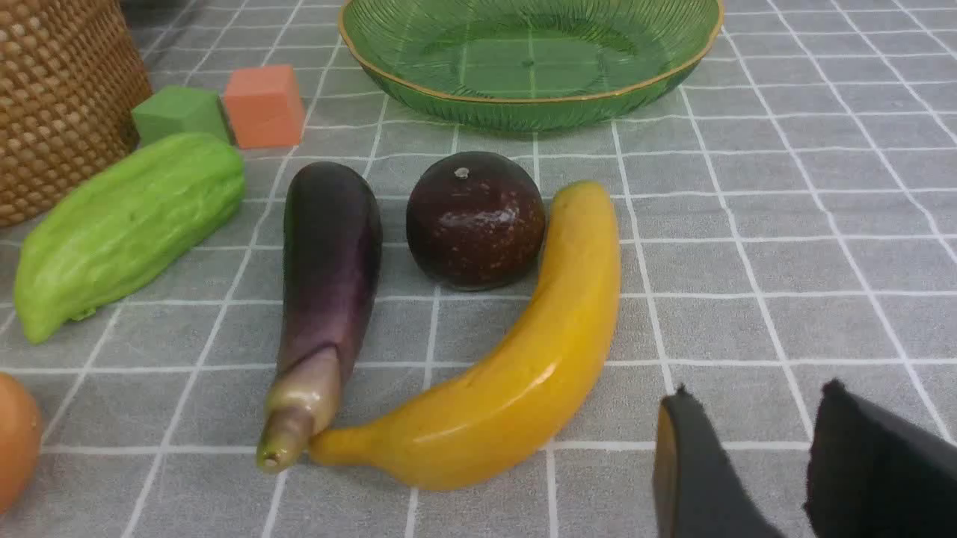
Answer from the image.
Query: If the picture were flipped upside down, would the banana be below the plum?
Result: no
Query: Trimming the picture strip by strip from its top, does the plum survive longer than the banana?
Result: no
